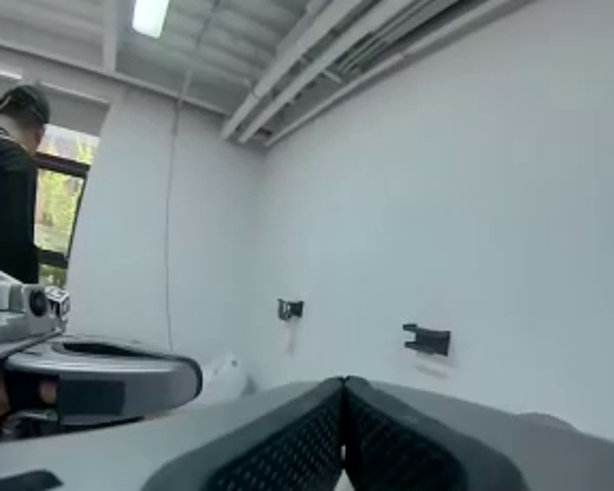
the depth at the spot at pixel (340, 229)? Approx. 184.4cm.
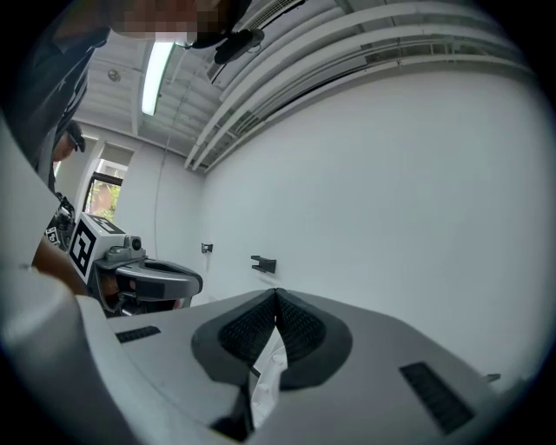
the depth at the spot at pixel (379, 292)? Approx. 44.7cm.
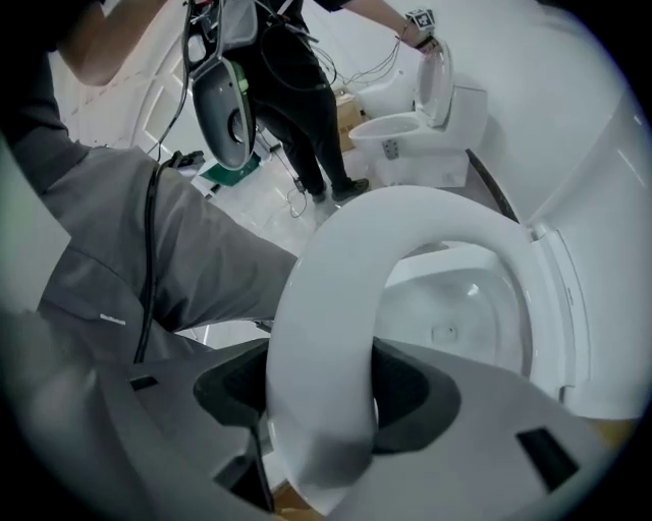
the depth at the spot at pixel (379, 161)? Approx. 74.5cm.
